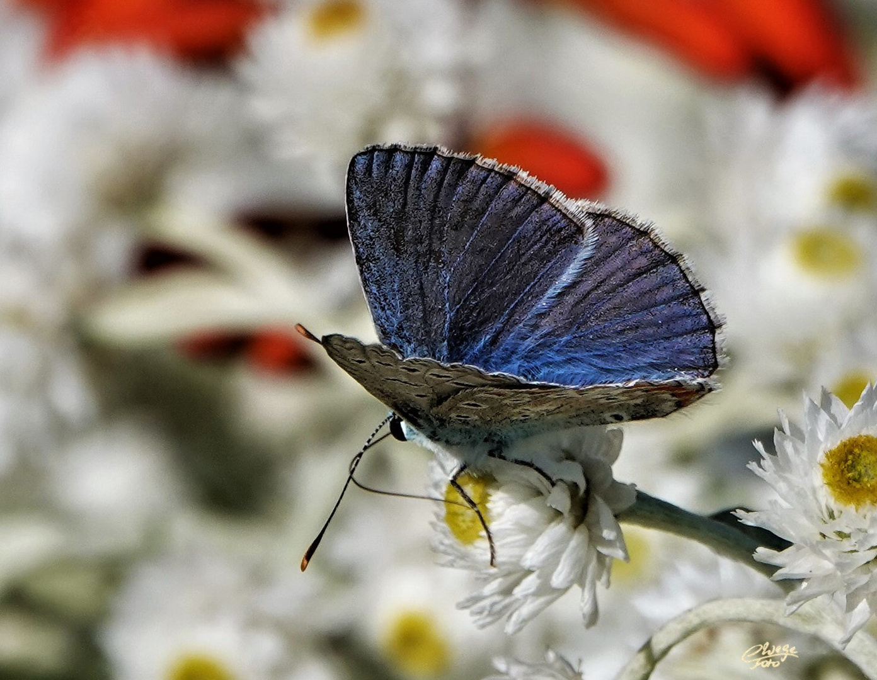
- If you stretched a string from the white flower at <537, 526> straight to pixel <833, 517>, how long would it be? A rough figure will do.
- around 15 mm
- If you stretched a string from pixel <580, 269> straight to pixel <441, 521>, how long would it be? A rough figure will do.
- around 15 mm
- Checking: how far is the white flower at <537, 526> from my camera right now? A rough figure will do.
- around 83 mm
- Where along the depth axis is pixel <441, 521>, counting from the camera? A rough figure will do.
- around 86 mm
